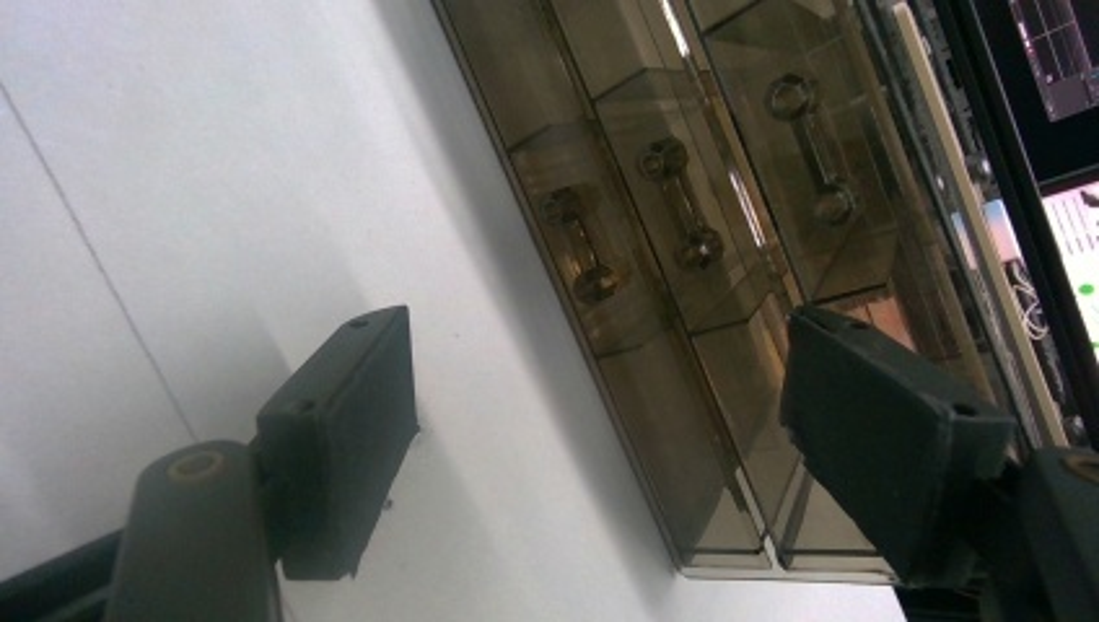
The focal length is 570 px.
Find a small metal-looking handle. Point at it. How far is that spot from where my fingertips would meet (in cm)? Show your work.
Where the fingertips would meet: pixel (593, 343), depth ≈ 11.2 cm
Small metal-looking handle: pixel (662, 159), depth ≈ 14.1 cm
Forward = object depth − fingertip depth = 14.1 − 11.2 = 2.9 cm
Right of the fingertips ≈ 2.0 cm
Down from the fingertips ≈ -4.4 cm
Distance = √(forward² + right² + down²) = √(2.9² + 2.0² + (-4.4)²) = 5.6 cm
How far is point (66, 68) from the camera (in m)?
0.10
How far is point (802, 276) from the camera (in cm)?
13.9
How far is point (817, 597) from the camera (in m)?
0.28
